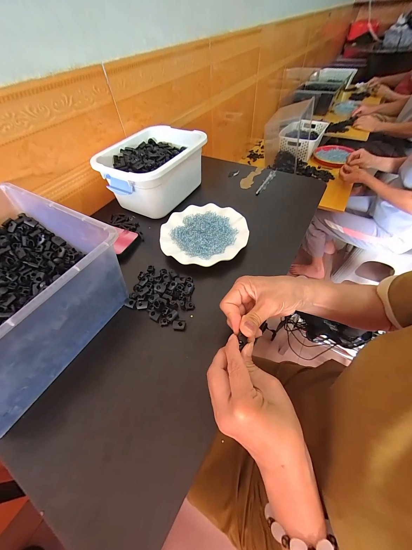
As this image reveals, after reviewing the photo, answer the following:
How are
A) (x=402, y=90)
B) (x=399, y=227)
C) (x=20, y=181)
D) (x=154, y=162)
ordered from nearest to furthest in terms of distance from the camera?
(x=20, y=181) < (x=154, y=162) < (x=399, y=227) < (x=402, y=90)

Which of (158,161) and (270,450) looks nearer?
(270,450)

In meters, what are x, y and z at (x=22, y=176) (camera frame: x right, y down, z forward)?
(-0.341, -0.182, 0.386)

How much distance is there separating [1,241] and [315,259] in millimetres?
1258

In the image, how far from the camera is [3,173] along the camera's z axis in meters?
0.372

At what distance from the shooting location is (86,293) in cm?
28.4

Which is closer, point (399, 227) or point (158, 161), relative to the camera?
point (158, 161)

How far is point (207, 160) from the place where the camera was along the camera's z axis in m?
0.667

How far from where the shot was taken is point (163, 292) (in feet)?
1.221

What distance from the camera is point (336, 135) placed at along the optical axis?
48.82 inches

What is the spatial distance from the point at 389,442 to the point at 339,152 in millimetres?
1314

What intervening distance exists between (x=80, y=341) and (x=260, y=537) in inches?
15.97

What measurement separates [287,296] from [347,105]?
183.6 cm

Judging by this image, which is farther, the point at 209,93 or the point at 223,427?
the point at 209,93

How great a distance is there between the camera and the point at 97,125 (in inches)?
18.52

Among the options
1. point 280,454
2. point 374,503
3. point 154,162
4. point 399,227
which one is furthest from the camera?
point 399,227

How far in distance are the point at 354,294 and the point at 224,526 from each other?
44.5 cm

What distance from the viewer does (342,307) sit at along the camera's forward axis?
1.041ft

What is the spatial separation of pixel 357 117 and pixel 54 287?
1760 mm

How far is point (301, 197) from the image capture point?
1.865ft

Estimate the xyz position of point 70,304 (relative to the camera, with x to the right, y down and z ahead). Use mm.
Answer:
(-173, 38, 264)

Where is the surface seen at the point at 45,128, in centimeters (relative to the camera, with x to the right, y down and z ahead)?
(-30.8, -28.1, 39.9)

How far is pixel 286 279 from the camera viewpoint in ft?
0.915
